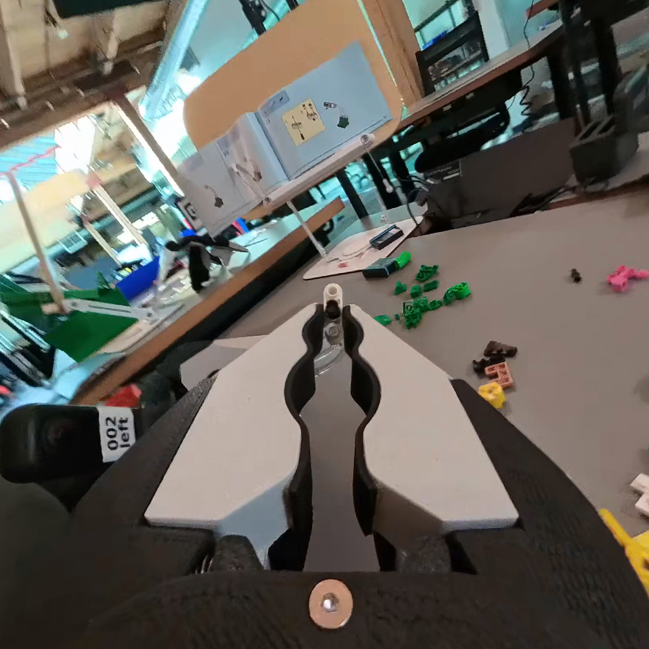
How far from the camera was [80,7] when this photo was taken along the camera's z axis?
730 mm

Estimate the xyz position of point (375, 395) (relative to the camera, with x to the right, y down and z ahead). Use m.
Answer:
(0.013, 0.018, 0.091)

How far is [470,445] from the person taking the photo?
76 mm

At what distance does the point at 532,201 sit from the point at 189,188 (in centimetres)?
57.3

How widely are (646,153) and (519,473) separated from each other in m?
0.55

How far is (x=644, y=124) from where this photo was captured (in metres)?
2.22

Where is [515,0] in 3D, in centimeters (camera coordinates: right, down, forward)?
(156.3, -262.3, 318.4)

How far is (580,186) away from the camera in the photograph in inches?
17.55

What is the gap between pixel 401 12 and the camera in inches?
101.58

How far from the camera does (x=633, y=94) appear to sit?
0.40 meters

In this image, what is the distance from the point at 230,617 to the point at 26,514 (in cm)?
28.5

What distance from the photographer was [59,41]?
195.47 inches

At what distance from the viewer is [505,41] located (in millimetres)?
3275

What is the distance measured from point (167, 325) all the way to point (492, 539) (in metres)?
0.74

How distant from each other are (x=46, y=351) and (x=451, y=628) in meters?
3.01

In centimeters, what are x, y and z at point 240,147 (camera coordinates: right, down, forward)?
(-14.2, -30.0, 67.0)

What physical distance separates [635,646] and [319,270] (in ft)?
2.39

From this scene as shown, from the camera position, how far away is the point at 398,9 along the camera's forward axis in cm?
256.8
